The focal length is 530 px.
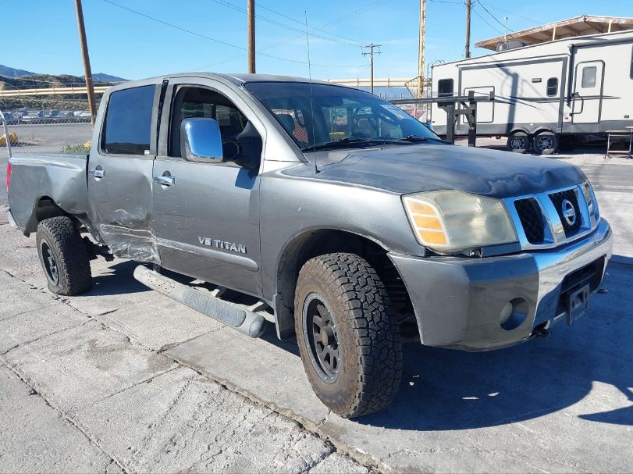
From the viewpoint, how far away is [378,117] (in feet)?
12.7

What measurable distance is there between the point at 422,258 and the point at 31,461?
2169 millimetres

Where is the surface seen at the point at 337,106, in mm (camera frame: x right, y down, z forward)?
(149, -919, 3744)

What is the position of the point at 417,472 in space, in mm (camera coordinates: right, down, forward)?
(463, 1084, 2430)

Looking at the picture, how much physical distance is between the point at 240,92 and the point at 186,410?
1.98 metres

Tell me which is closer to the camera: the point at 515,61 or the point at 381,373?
the point at 381,373

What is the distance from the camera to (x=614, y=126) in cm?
1530

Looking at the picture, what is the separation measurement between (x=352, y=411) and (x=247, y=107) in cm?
193

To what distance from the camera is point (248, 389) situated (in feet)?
10.6

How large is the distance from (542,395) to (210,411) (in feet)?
6.26

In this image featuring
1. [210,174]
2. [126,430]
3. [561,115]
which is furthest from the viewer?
[561,115]

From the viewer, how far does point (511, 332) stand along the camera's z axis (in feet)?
8.14

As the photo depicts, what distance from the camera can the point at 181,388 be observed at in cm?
328

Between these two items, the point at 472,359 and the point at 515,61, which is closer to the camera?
the point at 472,359

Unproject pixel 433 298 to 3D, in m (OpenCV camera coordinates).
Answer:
(0.53, 0.28, 2.39)

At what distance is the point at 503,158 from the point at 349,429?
179 centimetres

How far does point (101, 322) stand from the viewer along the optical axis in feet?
14.5

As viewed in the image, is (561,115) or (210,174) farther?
(561,115)

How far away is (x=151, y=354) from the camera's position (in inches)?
149

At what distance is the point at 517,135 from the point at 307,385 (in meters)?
16.3

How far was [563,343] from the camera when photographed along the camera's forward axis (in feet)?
12.2

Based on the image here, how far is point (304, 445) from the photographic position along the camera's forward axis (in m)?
2.66

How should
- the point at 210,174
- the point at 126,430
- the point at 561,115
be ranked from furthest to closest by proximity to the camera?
the point at 561,115, the point at 210,174, the point at 126,430
